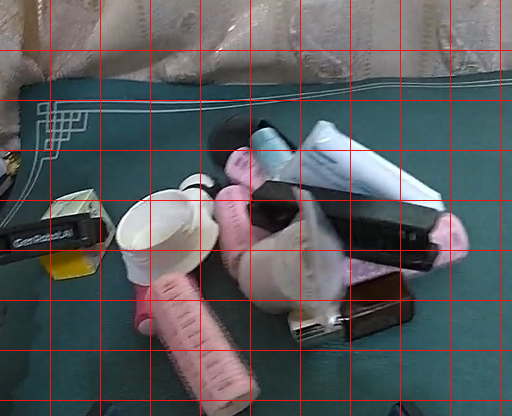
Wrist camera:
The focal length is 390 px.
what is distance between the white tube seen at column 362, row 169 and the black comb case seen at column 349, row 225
2.7 cm
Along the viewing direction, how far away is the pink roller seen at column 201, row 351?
15.2 cm
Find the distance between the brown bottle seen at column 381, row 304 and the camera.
16.0 cm
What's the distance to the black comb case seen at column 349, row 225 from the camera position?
16.8 cm
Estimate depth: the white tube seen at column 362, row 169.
17.1 cm
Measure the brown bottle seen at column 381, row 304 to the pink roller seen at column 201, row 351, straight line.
8.1 cm
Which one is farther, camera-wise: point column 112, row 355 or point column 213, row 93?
point column 213, row 93
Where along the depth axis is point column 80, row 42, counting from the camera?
42.4 cm
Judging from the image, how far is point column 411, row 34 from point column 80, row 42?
38.7 cm
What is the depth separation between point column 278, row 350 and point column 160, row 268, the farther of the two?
3.7 cm
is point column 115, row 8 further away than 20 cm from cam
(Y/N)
Y
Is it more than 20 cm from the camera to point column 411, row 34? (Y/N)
Y
